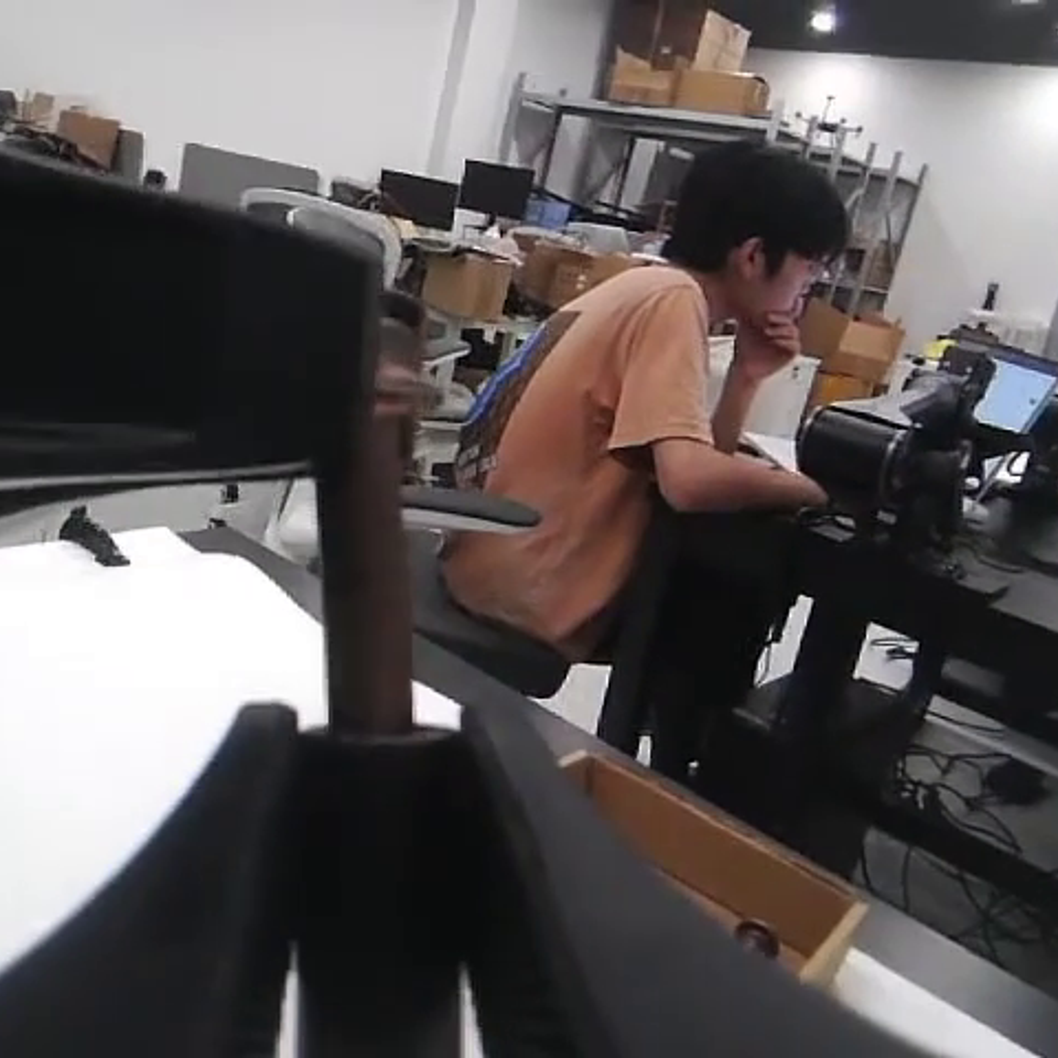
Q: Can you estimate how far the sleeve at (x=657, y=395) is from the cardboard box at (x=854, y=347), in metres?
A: approx. 4.19 metres
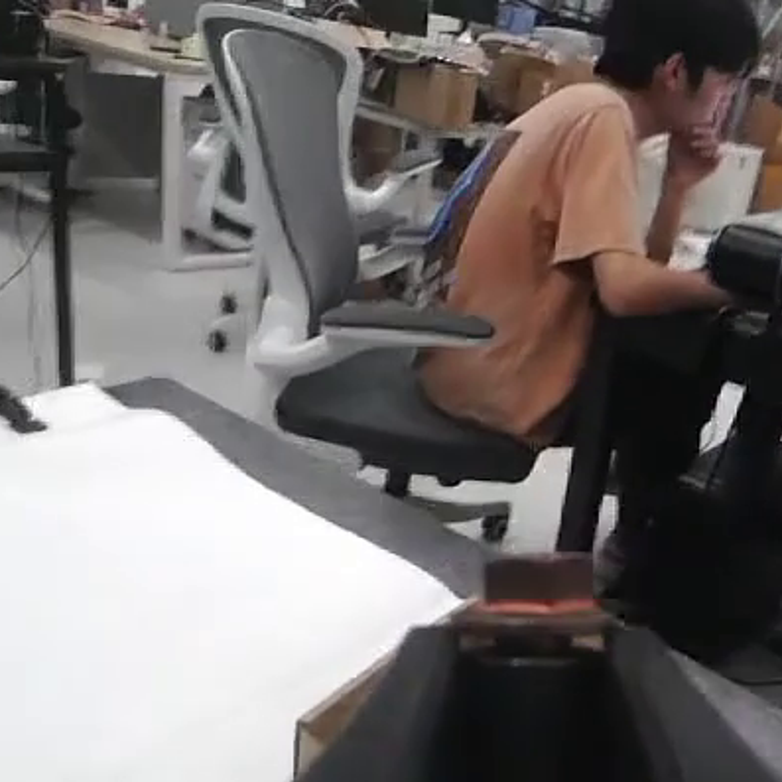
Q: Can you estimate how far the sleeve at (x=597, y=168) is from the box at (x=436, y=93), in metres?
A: approx. 2.03 metres
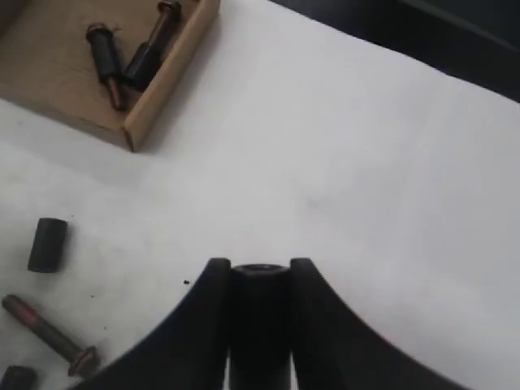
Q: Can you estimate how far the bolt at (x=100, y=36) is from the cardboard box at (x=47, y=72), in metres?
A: approx. 0.05 metres
